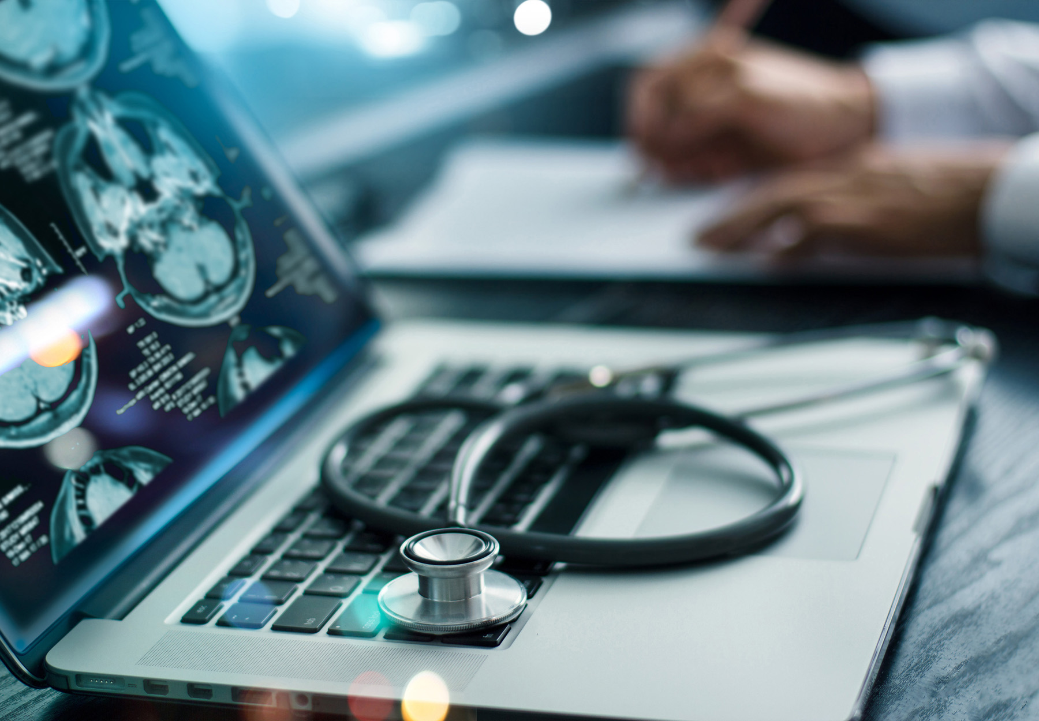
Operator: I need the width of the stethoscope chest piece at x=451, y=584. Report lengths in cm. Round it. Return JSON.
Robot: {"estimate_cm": 4}
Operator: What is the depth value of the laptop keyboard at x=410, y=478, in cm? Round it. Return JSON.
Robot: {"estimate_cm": 53}
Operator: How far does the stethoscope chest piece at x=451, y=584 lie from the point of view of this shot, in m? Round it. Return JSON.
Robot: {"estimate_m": 0.43}
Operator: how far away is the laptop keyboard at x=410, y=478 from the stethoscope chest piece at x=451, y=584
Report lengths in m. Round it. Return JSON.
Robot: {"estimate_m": 0.10}
